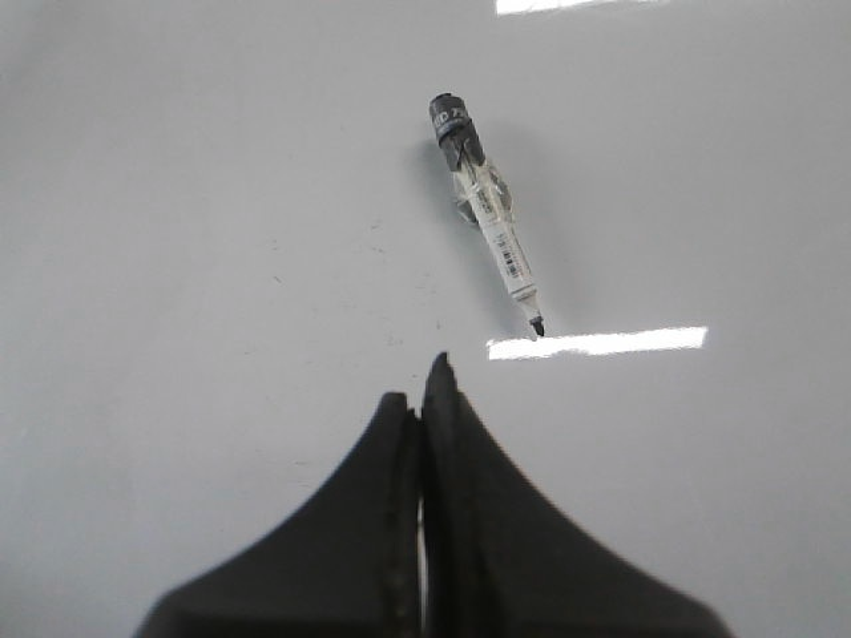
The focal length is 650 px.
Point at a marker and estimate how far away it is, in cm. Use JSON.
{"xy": [483, 193], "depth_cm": 33.8}
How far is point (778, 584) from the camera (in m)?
0.328
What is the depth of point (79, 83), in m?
0.380
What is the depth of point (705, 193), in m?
0.362
